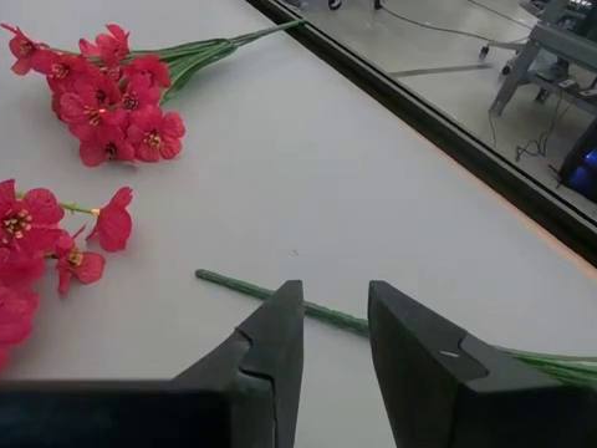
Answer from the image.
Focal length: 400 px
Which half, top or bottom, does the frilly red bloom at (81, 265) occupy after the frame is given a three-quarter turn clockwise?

Bottom

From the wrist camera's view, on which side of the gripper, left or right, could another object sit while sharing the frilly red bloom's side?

Left

